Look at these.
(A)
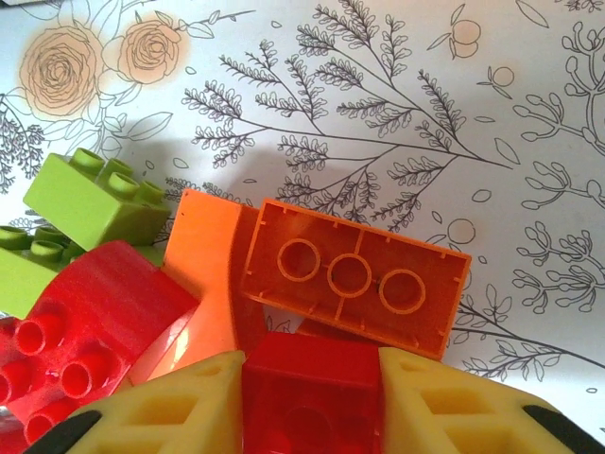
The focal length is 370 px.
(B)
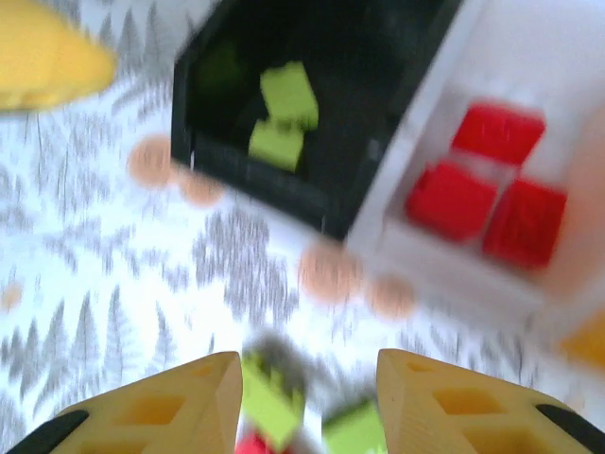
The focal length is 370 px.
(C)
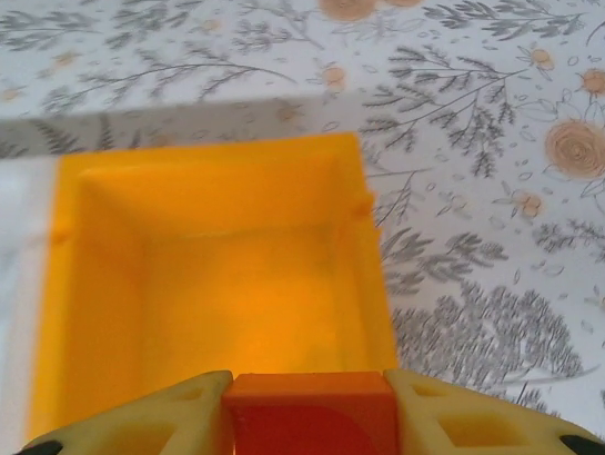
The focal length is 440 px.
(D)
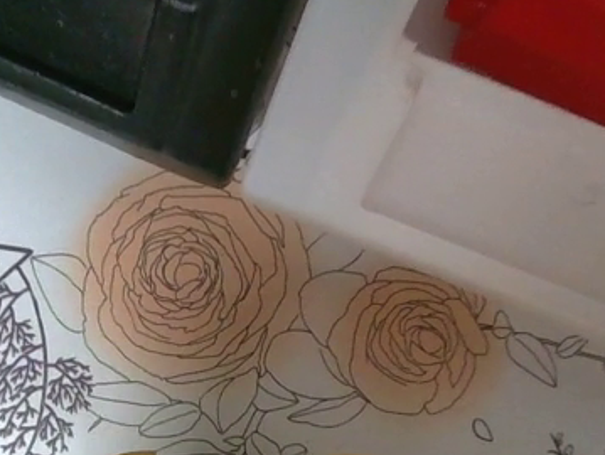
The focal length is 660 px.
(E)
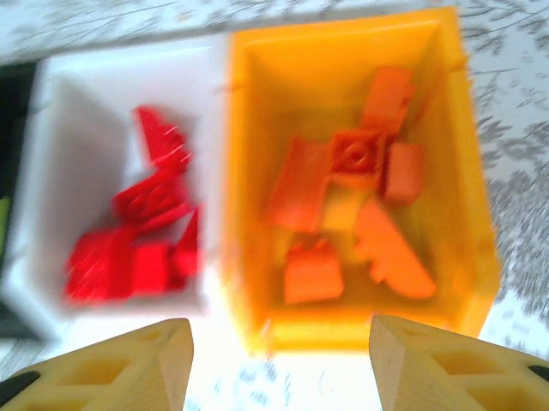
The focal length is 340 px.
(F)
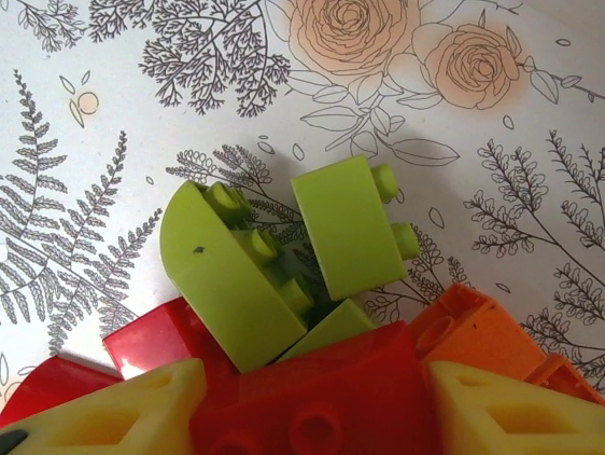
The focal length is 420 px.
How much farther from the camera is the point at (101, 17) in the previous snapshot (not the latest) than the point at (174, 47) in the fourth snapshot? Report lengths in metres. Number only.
0.237
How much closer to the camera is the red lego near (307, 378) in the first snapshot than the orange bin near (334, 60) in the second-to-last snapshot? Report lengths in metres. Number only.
0.112
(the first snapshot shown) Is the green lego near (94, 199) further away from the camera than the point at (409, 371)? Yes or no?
Yes
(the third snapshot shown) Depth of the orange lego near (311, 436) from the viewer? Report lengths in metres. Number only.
0.080
